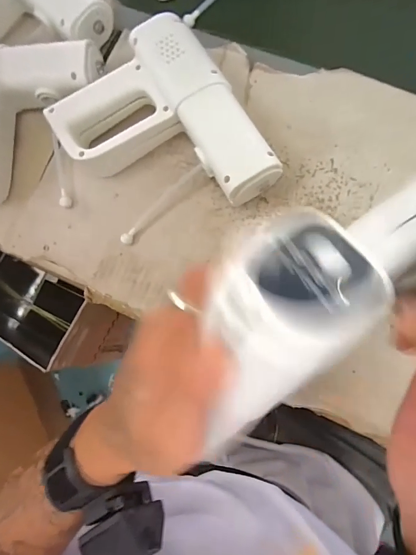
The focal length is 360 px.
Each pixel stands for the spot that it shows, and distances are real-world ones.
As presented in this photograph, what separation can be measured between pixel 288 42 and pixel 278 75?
0.328ft

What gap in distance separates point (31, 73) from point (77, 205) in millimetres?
153

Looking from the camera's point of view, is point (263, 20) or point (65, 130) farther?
point (263, 20)

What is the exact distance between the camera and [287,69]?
16.94 inches

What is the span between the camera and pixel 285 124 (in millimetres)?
412

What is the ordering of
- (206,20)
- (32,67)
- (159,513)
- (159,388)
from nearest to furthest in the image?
(159,388) < (159,513) < (32,67) < (206,20)

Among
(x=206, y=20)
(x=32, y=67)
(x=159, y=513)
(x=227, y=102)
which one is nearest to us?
(x=159, y=513)

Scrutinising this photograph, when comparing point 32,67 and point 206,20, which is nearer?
point 32,67

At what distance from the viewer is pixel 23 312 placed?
3.668 ft

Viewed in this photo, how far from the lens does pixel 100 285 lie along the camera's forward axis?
1.352ft

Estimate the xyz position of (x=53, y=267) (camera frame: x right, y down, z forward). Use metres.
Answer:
(-0.183, -0.012, 0.429)

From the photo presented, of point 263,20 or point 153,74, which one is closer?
point 153,74

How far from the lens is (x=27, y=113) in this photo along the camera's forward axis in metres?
0.454

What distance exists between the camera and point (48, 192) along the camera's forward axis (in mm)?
434

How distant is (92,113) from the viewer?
394 mm

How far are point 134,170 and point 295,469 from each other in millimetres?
391

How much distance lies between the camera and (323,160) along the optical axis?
1.312 ft

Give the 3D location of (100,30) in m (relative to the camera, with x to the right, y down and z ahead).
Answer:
(-0.127, -0.291, 0.426)

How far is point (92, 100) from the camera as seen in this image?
0.388 meters

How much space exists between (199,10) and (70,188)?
27.5 centimetres

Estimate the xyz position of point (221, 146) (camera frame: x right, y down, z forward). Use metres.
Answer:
(0.014, -0.130, 0.358)

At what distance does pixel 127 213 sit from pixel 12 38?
0.281 metres

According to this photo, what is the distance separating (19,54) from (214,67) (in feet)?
0.721
